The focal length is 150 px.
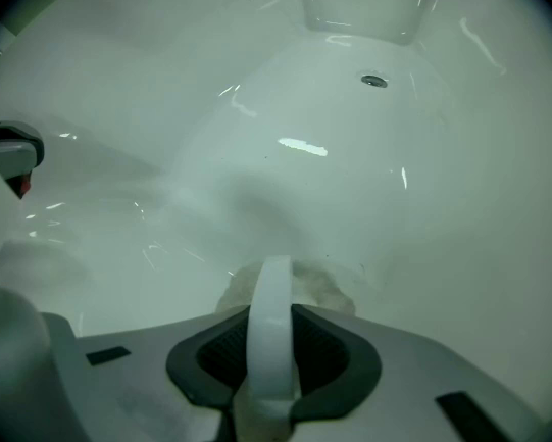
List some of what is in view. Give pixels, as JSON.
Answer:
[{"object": "cloth", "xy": [304, 283]}, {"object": "drain", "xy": [372, 81]}]

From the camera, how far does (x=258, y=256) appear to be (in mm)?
204

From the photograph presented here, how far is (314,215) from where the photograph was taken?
0.204 metres

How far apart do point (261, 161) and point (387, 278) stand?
0.251 meters

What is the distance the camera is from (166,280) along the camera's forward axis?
0.720 feet

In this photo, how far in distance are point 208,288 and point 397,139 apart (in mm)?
389

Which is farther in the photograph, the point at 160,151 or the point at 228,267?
the point at 160,151

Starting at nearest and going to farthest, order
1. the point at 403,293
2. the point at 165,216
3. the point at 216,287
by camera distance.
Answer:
the point at 403,293
the point at 216,287
the point at 165,216

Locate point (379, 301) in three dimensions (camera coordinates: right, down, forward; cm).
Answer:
(12.4, 9.6, 15.1)

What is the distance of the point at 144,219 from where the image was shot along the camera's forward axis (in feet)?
0.840

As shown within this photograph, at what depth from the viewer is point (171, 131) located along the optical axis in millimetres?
304

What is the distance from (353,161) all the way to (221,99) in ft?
1.192

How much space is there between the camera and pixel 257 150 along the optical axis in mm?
261

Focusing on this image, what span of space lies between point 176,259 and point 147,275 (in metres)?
0.075

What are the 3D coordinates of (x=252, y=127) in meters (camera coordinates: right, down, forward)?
(-0.047, -0.188, 0.283)

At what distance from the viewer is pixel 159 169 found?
292mm

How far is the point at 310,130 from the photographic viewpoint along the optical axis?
0.251 metres

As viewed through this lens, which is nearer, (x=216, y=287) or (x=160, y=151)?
(x=216, y=287)
